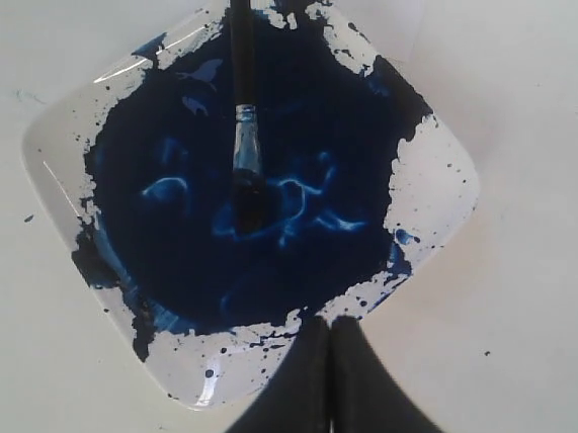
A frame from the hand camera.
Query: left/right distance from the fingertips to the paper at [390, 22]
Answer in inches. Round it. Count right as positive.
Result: +2
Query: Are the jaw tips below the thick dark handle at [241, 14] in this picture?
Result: yes
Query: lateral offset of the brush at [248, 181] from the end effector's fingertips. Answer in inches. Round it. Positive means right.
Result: -2
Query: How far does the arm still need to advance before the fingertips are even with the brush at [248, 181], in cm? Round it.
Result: 22
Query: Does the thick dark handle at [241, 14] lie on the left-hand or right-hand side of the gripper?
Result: left
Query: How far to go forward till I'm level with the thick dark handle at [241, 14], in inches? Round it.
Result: 11
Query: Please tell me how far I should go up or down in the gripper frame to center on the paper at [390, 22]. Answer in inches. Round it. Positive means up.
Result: +3
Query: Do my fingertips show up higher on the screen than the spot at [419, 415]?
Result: yes
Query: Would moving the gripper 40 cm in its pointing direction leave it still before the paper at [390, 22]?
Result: no
